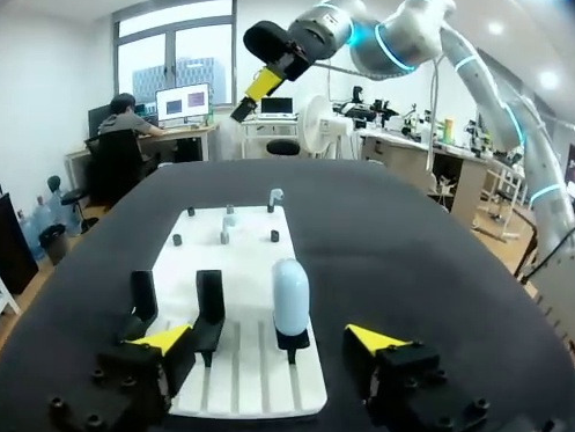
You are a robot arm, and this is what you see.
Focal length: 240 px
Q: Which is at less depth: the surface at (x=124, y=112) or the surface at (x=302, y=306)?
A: The surface at (x=302, y=306)
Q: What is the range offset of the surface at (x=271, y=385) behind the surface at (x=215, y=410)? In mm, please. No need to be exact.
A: 22 millimetres
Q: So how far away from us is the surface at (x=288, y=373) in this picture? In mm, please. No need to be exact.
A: 138 millimetres
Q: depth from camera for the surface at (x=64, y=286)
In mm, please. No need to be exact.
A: 191 millimetres
